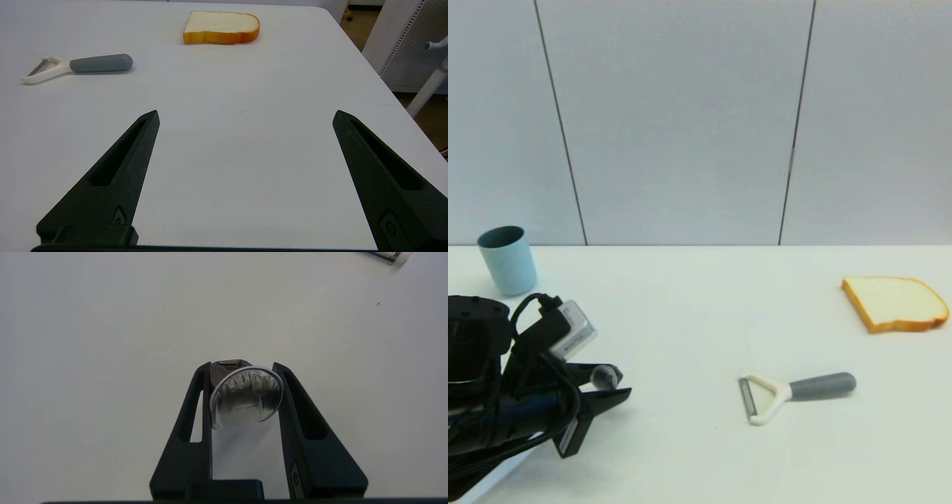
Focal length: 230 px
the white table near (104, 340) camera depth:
171 millimeters
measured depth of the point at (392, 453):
135 millimeters
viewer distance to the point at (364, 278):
175 millimeters
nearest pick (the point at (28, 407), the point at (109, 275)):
The point at (28, 407)
